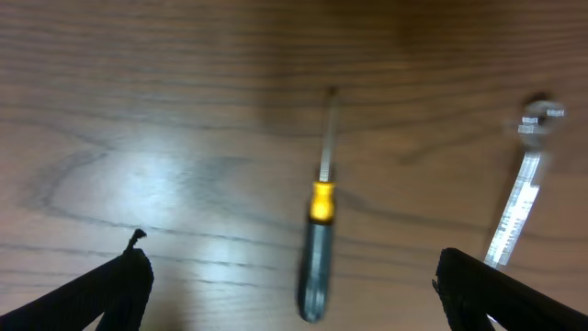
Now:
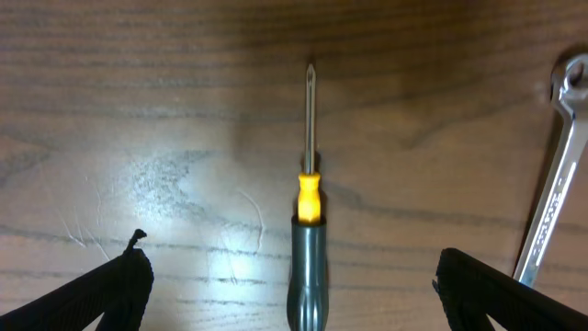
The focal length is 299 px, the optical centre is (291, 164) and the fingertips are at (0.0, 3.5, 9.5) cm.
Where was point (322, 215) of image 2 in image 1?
[333, 216]
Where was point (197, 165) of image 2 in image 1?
[230, 169]
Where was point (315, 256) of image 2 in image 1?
[323, 250]
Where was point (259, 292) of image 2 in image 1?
[271, 277]
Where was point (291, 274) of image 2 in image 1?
[301, 263]
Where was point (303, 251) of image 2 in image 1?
[313, 245]
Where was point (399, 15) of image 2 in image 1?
[404, 58]
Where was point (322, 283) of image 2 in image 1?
[328, 272]
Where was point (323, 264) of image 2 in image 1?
[329, 256]
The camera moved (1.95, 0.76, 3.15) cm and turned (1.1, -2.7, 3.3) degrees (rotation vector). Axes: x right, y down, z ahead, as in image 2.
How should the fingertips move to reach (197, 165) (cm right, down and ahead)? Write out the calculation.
Same point in image 1: (230, 169)
Lens distortion: small
Without the rotation = (230, 169) rotated by (-1.1, 2.7, -3.3) degrees = (245, 178)
Shift in x = 245 − 197 = 48 px
Pixels from centre = 245 − 291 = -46 px
Depth = (focal length × move right − pixels from centre × move ahead) ÷ shift = (299 × 1.95 − (-46) × 3.15) ÷ 48 = (583.05 − (-144.9)) ÷ 48 = 727.95 ÷ 48 = 15.2 cm
Right of the camera = (x − centre x) × depth ÷ focal length = (197 − 291) × 15.2 ÷ 299 = -4.8 cm
Down from the camera = (y − centre y) × depth ÷ focal length = (165 − 164) × 15.2 ÷ 299 = 0.1 cm
Offset = (right, down, depth) − fingertips = (-4.8, 0.1, 15.2) − (0.0, 3.5, 9.5) = (-4.8, -3.4, 5.7) cm
Between the fingers? no
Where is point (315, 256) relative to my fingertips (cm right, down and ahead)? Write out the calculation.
Same point in image 1: (323, 250)
Lens distortion: small
Without the rotation = (323, 250) rotated by (-1.1, 2.7, -3.3) degrees = (343, 254)
Shift in x = 343 − 315 = 28 px
Pixels from centre = 343 − 291 = 52 px
Depth = (focal length × move right − pixels from centre × move ahead) ÷ shift = (299 × 1.95 − 52 × 3.15) ÷ 28 = (583.05 − 163.8) ÷ 28 = 419.25 ÷ 28 = 15.0 cm
Right of the camera = (x − centre x) × depth ÷ focal length = (315 − 291) × 15.0 ÷ 299 = 1.2 cm
Down from the camera = (y − centre y) × depth ÷ focal length = (256 − 164) × 15.0 ÷ 299 = 4.6 cm
Offset = (right, down, depth) − fingertips = (1.2, 4.6, 15.0) − (0.0, 3.5, 9.5) = (1.2, 1.1, 5.5) cm
Between the fingers? no
